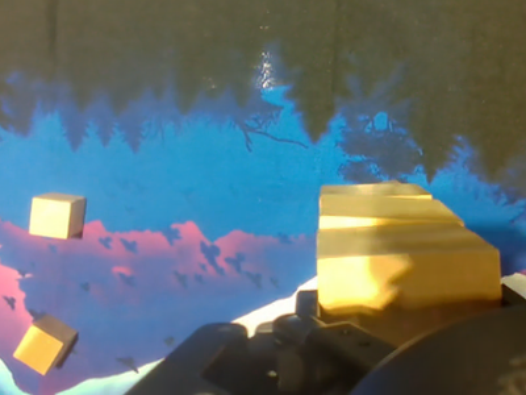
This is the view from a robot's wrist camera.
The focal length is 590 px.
Width across the tan block located at (49, 340), please.
Answer: 3.6 centimeters
Estimate the camera's range to the tan block located at (49, 340).
Answer: 47.0 centimeters
